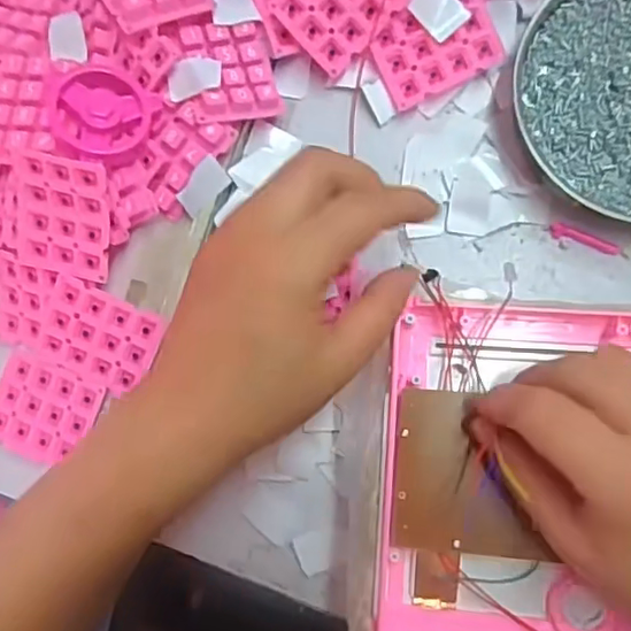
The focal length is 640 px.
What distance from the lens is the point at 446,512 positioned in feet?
0.966

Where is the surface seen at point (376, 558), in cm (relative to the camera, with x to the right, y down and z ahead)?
(2.8, 11.1, 29.1)

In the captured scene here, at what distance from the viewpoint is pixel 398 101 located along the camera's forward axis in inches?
13.87

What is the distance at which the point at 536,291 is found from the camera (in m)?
0.340

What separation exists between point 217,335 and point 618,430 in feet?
0.474

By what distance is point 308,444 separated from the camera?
33.8cm

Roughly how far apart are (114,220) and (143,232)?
0.98 inches

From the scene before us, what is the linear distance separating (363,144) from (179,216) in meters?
0.108

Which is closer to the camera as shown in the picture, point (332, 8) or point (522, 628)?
point (522, 628)

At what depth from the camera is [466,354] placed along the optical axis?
30.4 cm

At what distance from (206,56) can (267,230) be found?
0.148 metres

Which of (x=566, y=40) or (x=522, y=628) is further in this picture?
(x=566, y=40)

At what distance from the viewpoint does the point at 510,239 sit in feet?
1.132

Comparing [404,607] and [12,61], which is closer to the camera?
[404,607]

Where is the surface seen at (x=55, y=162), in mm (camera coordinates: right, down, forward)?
(-122, -72, 301)

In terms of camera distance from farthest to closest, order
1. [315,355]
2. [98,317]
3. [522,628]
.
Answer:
1. [98,317]
2. [522,628]
3. [315,355]

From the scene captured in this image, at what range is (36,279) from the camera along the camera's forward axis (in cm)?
33.4

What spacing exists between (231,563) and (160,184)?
0.672 ft

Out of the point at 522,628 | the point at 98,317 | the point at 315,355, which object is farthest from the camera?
the point at 98,317

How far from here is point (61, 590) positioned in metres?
0.249

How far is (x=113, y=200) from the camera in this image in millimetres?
324

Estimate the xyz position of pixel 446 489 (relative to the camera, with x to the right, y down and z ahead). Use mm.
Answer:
(60, 80, 296)

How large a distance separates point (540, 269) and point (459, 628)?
18.2cm
